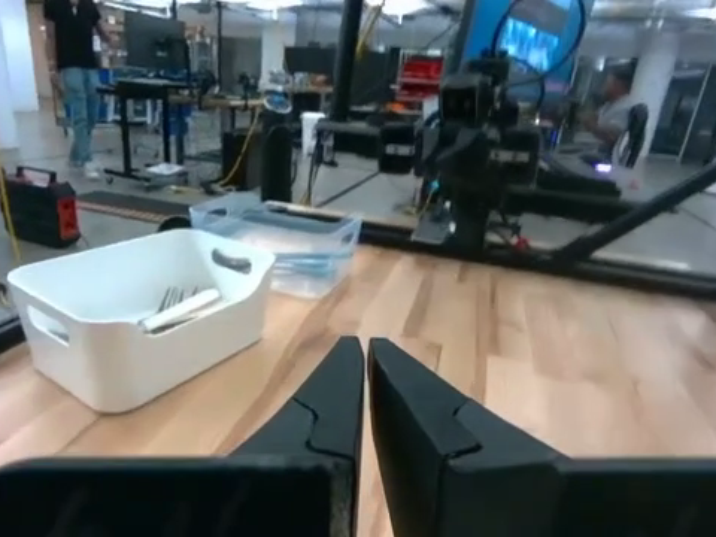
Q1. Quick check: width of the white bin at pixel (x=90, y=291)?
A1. 7.7 in

